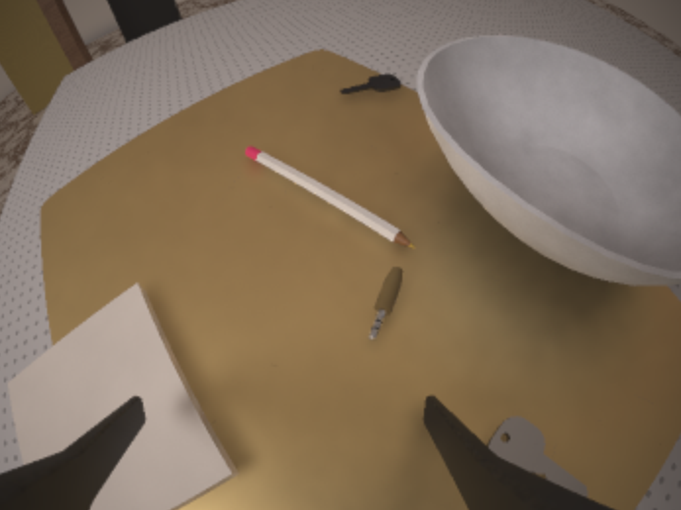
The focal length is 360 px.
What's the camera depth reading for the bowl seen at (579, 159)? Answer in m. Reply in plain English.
The picture puts the bowl seen at (579, 159) at a depth of 0.199 meters.
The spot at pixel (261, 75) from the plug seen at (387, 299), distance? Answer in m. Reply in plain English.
The spot at pixel (261, 75) and the plug seen at (387, 299) are 0.248 meters apart.
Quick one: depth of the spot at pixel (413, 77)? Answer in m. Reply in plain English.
Along the camera's viewing axis, the spot at pixel (413, 77) is 0.270 meters out.
